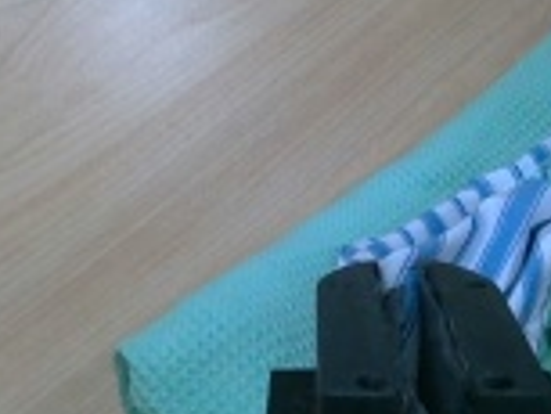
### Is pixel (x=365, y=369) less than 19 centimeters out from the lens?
yes

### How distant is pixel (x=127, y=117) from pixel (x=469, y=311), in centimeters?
17.3 centimeters

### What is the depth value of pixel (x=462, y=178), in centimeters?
20.5 centimeters

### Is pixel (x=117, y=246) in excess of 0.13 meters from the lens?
yes

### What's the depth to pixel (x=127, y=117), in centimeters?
24.4 centimeters

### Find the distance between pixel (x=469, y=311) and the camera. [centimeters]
8.9 centimeters

